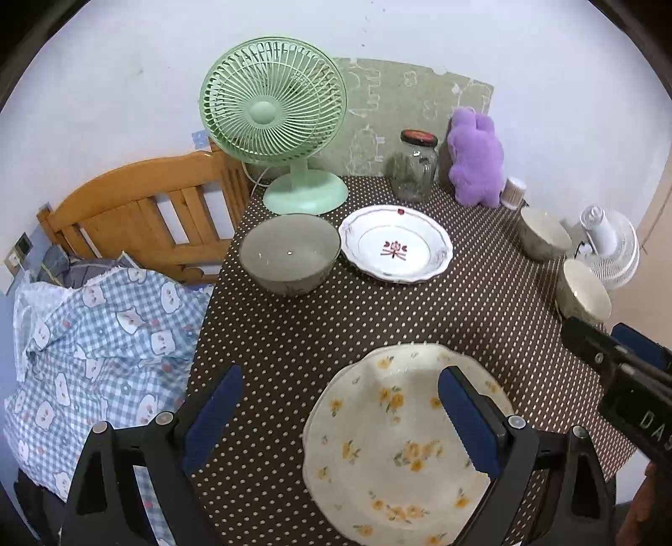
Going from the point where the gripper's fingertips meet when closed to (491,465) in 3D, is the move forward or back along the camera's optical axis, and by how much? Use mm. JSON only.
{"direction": "back", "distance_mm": 73}

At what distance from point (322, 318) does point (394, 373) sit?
0.398 ft

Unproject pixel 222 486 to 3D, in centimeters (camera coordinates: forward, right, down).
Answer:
(18.9, -11.9, 19.9)

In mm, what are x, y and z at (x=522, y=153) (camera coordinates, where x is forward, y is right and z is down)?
(478, 483, -368)

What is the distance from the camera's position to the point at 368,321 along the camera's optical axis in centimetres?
31.7

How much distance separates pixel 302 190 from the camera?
1.542ft

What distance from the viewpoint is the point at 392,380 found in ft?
0.774

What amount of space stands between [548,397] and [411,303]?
24.2 cm

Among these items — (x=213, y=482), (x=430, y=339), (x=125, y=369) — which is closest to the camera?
(x=213, y=482)

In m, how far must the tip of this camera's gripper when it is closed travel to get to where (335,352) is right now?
0.164

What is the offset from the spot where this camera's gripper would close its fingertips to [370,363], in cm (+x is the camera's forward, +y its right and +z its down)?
(10.9, 3.1, 3.3)

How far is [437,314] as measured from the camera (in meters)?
0.324

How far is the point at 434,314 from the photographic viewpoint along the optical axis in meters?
0.322

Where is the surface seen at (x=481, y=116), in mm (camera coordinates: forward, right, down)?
(411, 318, -393)

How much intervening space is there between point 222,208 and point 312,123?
41.0cm

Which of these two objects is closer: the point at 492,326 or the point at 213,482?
the point at 213,482

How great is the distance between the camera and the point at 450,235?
0.426 metres

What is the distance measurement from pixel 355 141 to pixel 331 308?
0.395 metres

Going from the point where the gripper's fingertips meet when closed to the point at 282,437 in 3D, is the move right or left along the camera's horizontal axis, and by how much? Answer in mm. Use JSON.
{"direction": "left", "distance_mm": 57}

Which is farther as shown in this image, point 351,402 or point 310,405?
point 310,405

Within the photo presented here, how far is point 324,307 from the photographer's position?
0.330m

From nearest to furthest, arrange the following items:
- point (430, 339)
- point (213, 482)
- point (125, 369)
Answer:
point (213, 482), point (430, 339), point (125, 369)

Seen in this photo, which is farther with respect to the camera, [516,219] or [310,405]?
[516,219]

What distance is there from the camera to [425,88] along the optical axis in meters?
0.392

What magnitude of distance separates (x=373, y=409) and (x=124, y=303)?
73.5cm

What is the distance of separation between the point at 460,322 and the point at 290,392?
0.230m

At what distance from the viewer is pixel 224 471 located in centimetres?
20.0
